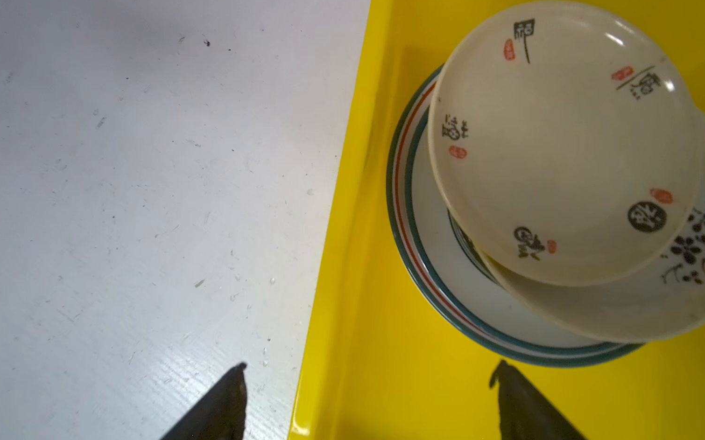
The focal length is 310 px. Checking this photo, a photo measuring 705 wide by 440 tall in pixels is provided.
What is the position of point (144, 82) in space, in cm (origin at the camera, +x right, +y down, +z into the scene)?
(-17.9, -11.2, 28.0)

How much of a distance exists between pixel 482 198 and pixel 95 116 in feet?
1.050

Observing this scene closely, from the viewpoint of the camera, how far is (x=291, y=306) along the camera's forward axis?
0.246 metres

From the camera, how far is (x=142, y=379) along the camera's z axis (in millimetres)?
251

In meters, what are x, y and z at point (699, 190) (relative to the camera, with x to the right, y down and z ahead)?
(0.194, -0.015, 0.162)

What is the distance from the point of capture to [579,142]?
177 mm

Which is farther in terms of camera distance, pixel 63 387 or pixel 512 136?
pixel 63 387

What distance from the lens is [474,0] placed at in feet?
0.644

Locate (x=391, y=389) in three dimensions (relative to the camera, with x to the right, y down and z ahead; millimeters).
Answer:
(29, 113, 231)

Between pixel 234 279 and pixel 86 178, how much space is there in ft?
0.497

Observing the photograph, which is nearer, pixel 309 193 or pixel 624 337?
pixel 624 337

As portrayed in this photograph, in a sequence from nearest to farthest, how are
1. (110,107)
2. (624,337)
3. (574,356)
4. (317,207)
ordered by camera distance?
1. (624,337)
2. (574,356)
3. (317,207)
4. (110,107)

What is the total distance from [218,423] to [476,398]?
0.201m

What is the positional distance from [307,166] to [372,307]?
0.115 metres

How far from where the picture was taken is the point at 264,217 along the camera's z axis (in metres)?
0.256

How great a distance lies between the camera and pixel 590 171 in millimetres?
175

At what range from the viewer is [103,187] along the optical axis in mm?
272

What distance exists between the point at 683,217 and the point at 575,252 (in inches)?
2.20

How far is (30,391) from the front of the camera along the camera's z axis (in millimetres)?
259

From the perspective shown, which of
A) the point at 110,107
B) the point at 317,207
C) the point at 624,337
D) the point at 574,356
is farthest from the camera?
the point at 110,107

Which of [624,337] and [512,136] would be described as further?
[512,136]

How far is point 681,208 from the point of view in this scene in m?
0.157

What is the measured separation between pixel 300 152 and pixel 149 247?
0.453 feet
